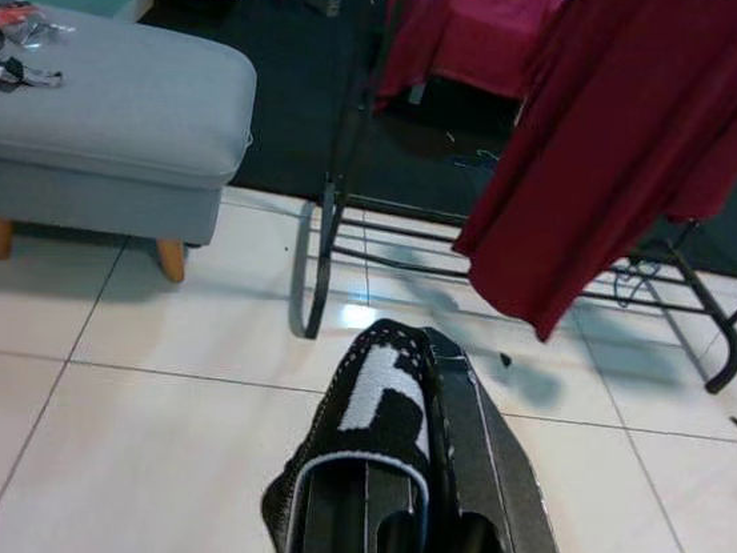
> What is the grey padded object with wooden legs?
A footstool
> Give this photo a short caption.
Dark red cloth hanging over a tiled floor
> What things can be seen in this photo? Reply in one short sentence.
A padded grey footstool, a black metal rack, dark red cloth and a white tiled floor are in view, with a black gripper at the bottom.
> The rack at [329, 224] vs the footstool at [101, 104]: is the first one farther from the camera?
Yes.
